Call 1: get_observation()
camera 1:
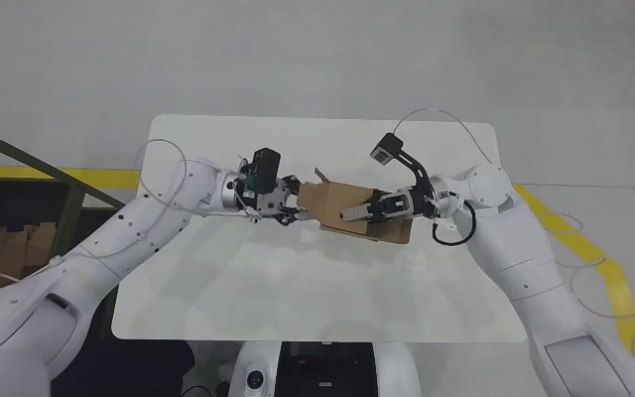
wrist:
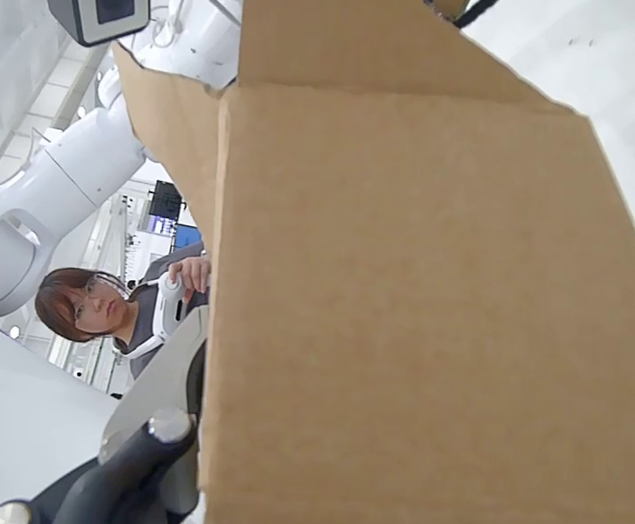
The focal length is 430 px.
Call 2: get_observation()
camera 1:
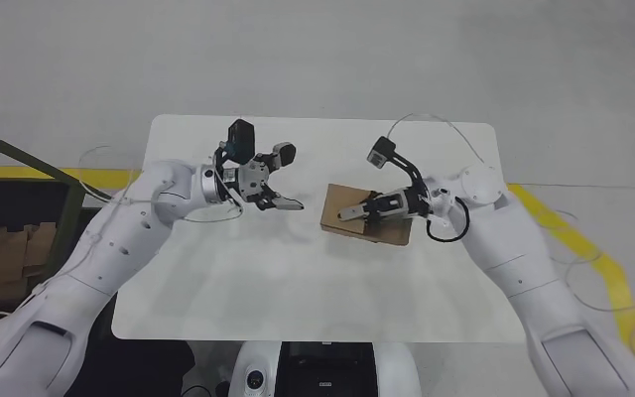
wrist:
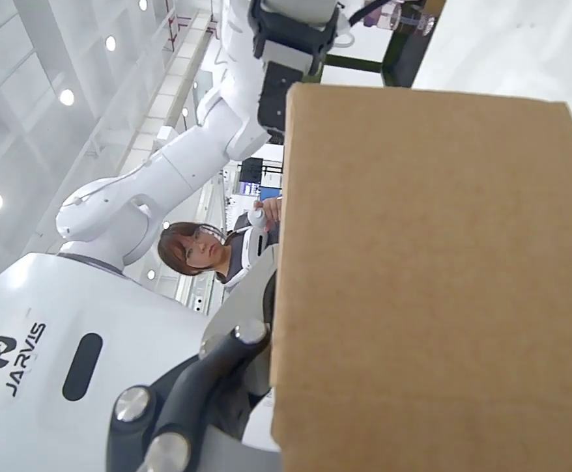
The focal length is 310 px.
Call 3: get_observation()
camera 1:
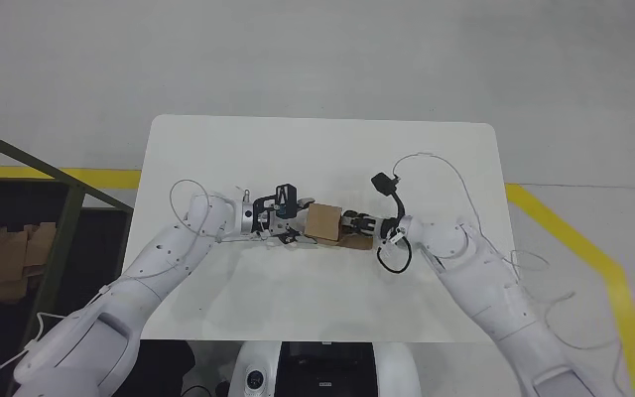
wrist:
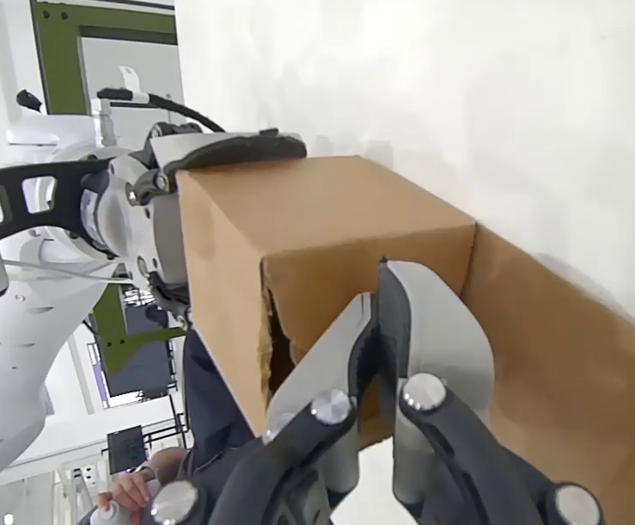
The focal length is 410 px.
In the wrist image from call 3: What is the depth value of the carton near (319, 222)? 13.1 centimeters
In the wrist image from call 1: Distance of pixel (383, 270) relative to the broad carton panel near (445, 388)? 2.0 centimeters
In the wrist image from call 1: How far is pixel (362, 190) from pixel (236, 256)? 2.6 centimeters
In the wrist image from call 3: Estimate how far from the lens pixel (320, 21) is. 22.8 centimeters
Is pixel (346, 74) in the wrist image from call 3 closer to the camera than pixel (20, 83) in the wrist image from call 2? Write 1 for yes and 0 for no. 1
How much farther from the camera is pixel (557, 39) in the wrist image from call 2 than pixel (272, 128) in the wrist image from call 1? 17.4 centimeters
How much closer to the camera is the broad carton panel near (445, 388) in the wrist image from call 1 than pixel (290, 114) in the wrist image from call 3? 21.8 centimeters
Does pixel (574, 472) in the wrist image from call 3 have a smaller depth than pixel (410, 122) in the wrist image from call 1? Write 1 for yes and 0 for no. 0
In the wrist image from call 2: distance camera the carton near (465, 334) 5.8 centimeters
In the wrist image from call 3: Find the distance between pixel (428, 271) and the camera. 10.8 centimeters
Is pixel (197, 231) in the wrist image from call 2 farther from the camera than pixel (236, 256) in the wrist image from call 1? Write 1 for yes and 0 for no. 1
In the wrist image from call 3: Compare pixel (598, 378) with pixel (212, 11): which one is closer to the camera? pixel (598, 378)
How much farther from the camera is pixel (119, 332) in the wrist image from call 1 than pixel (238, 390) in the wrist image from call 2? 93.1 centimeters
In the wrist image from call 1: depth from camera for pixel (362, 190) 7.9 centimeters
